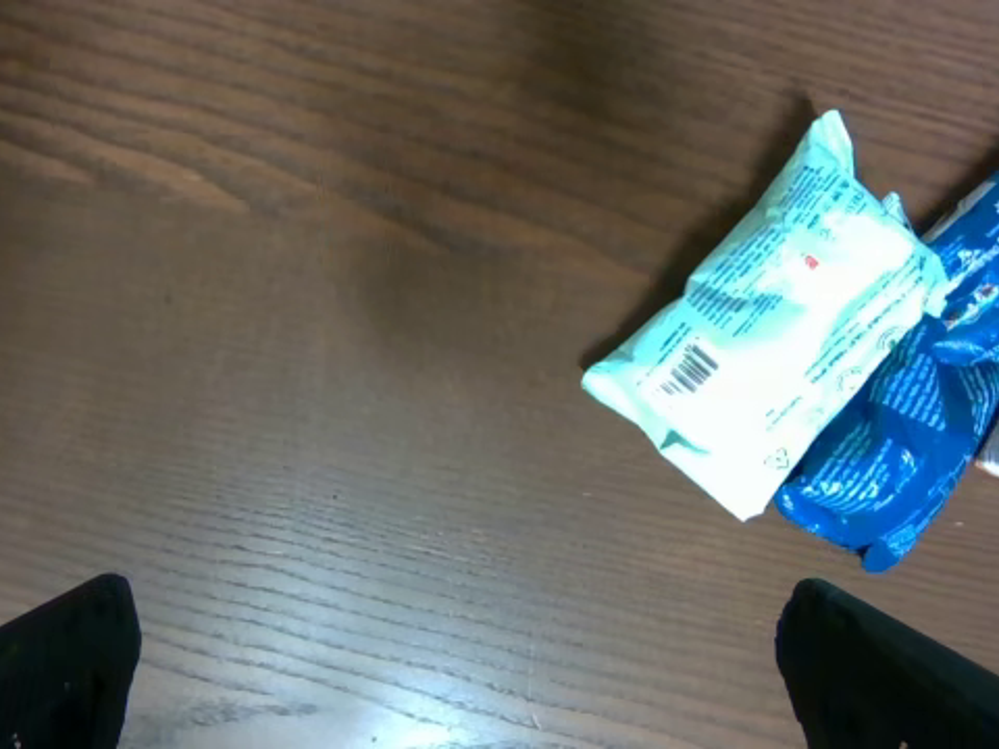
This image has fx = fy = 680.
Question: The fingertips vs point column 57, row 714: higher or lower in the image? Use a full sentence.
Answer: The fingertips are higher in the image.

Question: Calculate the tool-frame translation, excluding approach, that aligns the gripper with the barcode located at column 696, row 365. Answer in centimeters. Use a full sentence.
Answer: It's 8.6 centimeters right and 3.0 centimeters down in the gripper's frame.

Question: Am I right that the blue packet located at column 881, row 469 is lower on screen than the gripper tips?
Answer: No.

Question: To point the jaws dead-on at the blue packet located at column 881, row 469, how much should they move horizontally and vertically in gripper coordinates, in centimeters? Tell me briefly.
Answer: The gripper should go 15.4 centimeters right and 6.5 centimeters down.

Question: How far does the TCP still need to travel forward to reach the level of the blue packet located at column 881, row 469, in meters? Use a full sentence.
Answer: The along-axis distance from the fingertips to the blue packet located at column 881, row 469 works out to 0.132 meters.

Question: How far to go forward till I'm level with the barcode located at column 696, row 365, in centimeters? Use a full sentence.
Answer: The fingertips would draw level with the barcode located at column 696, row 365 after a forward move of 14.6 centimeters.

